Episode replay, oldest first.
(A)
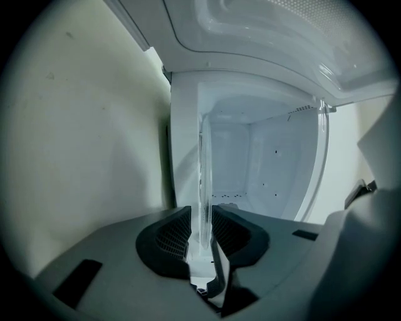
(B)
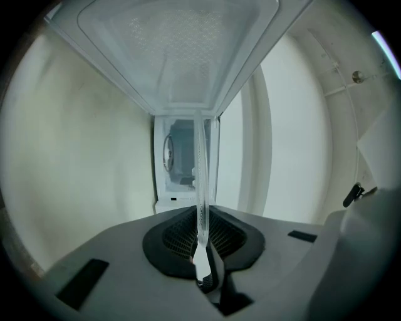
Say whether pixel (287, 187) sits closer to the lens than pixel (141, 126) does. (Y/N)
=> N
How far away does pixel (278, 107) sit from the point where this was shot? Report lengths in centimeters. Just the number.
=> 58.1
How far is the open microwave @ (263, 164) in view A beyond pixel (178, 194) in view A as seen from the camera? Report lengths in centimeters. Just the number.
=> 15.2
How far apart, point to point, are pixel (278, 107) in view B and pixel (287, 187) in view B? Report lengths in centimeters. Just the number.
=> 67.1
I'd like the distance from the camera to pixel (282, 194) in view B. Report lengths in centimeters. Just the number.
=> 62.6
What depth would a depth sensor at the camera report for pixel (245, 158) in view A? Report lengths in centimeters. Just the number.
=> 35.2
